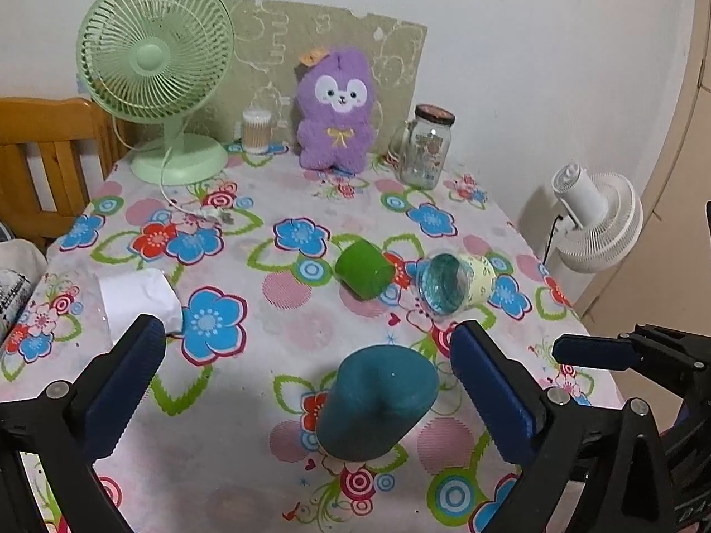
- which nearer the wooden chair or the floral tablecloth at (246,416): floral tablecloth
- the teal cup at (375,399) → the floral tablecloth length (inches): 5.3
- greater camera distance (the teal cup at (375,399), the cotton swab jar): cotton swab jar
- foreground pick, the green desk fan vs the purple plush: green desk fan
- distance from camera to the green cup at (364,274) (inches): 13.7
